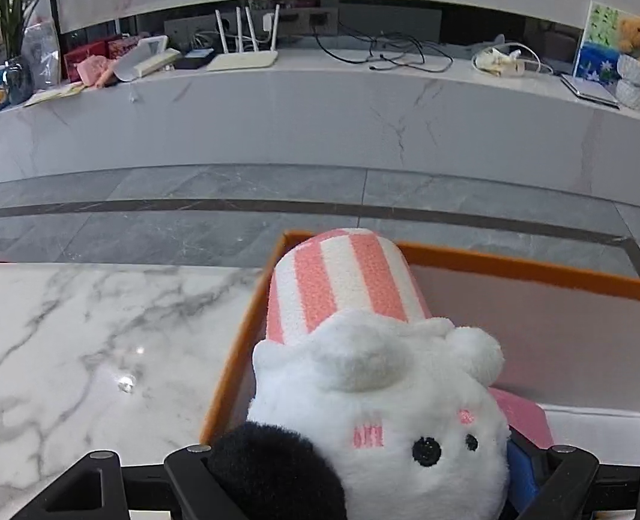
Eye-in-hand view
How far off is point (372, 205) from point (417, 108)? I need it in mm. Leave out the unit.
304

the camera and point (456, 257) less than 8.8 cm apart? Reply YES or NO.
NO

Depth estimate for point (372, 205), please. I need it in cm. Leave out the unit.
116.7

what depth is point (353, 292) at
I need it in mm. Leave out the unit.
123

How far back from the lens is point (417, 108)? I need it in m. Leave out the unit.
1.171

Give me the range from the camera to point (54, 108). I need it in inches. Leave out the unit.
50.8

